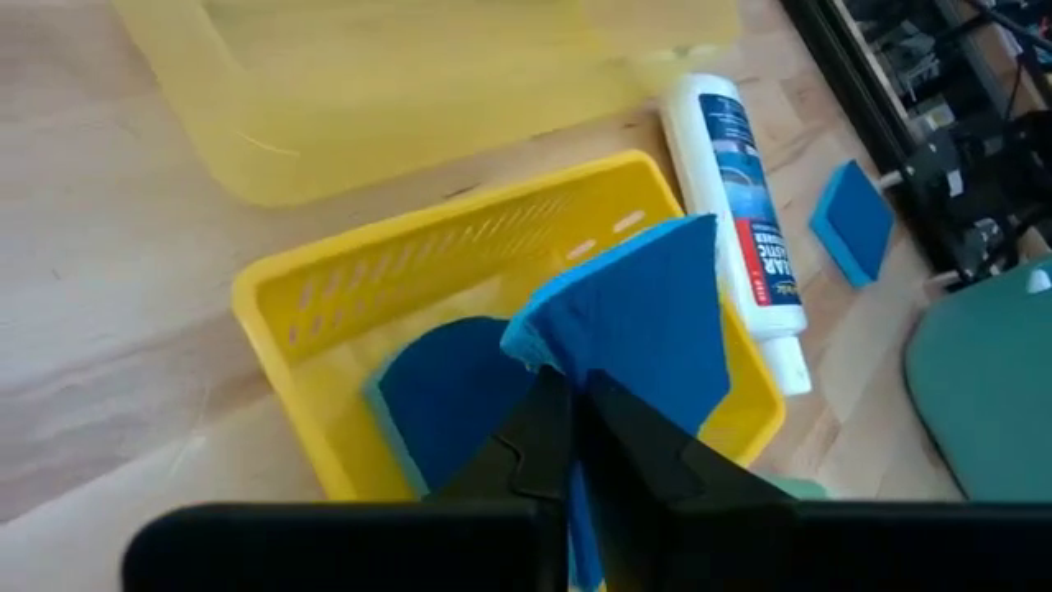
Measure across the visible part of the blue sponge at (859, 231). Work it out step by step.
Physical size ~ 7.2 cm
Edge pixels: (827, 186), (881, 262)
Size in the image = sqrt((881 - 827)**2 + (262 - 186)**2) = 93 px
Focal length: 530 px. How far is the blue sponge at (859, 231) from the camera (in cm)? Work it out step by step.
Distance = focal length * physical size / size in the image = 530 * 7.2 / 93 = 41.0 cm
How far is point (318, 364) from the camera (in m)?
0.16
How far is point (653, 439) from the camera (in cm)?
7.3
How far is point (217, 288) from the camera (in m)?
0.16
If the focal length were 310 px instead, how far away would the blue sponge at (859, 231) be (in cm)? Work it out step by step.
Distance = focal length * physical size / size in the image = 310 * 7.2 / 93 = 24.0 cm
